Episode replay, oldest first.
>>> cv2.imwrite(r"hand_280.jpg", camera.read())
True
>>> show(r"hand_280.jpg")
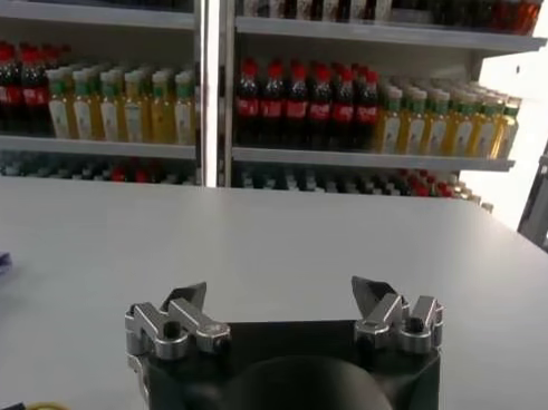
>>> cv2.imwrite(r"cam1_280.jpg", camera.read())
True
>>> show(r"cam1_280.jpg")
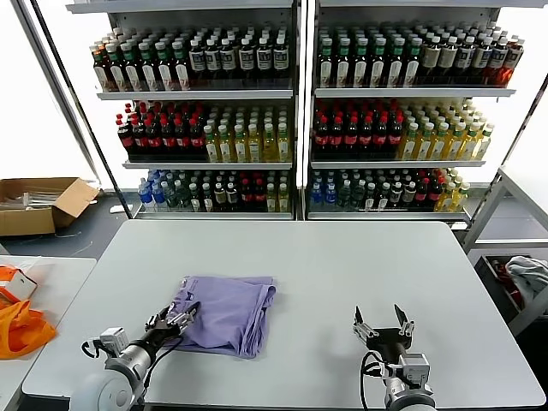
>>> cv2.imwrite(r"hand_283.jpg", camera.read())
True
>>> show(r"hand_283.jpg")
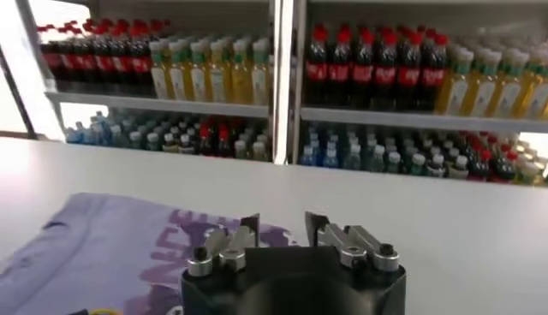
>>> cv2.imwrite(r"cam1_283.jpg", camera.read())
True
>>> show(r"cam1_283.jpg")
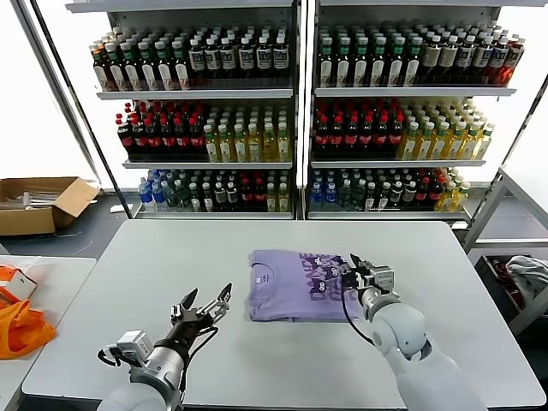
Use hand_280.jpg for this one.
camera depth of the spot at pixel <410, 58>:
137.6 centimetres.
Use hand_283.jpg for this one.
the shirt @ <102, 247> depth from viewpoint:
28.2 centimetres.
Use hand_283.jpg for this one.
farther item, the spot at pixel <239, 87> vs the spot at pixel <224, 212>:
The spot at pixel <239, 87>.
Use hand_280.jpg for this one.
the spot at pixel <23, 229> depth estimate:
44.0 centimetres.
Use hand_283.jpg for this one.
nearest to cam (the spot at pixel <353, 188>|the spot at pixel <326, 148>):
The spot at pixel <353, 188>.
